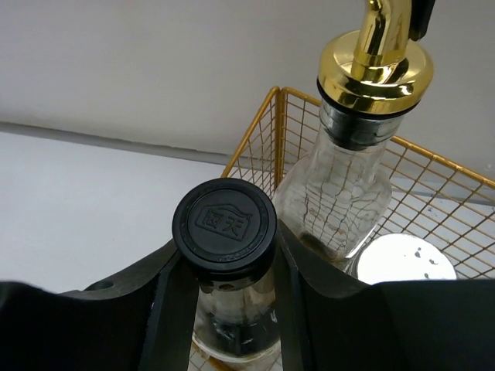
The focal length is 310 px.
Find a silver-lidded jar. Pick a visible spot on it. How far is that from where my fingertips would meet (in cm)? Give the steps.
Where the fingertips would meet: pixel (238, 227), depth: about 14.9 cm
Silver-lidded jar: pixel (399, 260), depth: about 18.4 cm
Forward = object depth - fingertip depth = 18.4 - 14.9 = 3.5 cm
Right of the fingertips: about 9.6 cm
Down from the fingertips: about 2.5 cm
Distance = sqrt(forward^2 + right^2 + down^2) = sqrt(3.5^2 + 9.6^2 + 2.5^2) = 10.5 cm
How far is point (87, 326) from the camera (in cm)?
4.8
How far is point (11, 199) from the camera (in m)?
0.453
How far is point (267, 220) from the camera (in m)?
0.104
